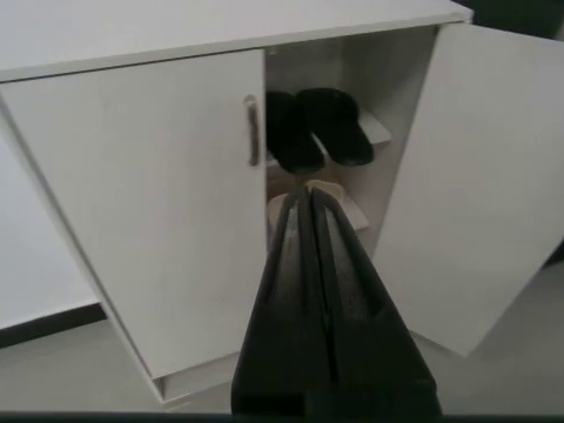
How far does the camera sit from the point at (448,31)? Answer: 439 mm.
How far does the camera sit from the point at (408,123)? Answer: 555 mm.
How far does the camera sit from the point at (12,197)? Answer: 670 mm.
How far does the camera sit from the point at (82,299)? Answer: 888 mm.
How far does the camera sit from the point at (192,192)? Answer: 454 mm.
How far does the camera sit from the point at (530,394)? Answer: 927 mm.
